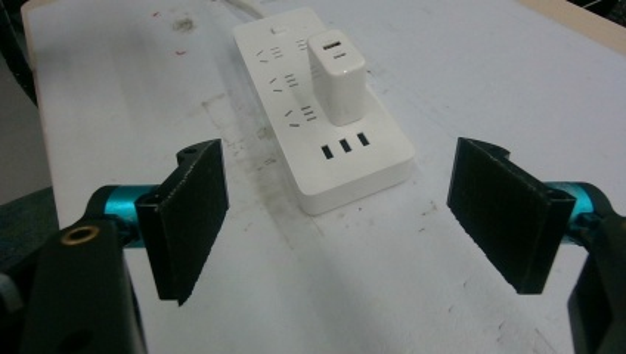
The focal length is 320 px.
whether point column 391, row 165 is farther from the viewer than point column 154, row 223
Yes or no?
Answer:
yes
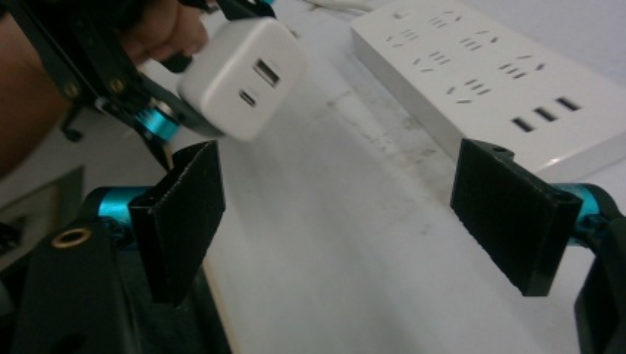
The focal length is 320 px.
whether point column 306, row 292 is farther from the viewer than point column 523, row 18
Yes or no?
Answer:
no
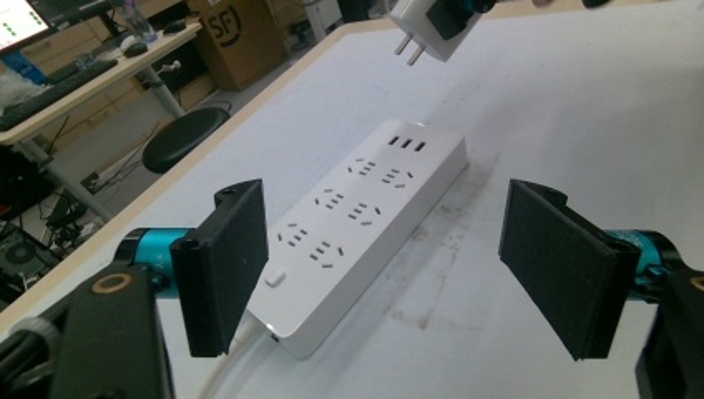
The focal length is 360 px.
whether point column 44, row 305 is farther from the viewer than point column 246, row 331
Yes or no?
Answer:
yes
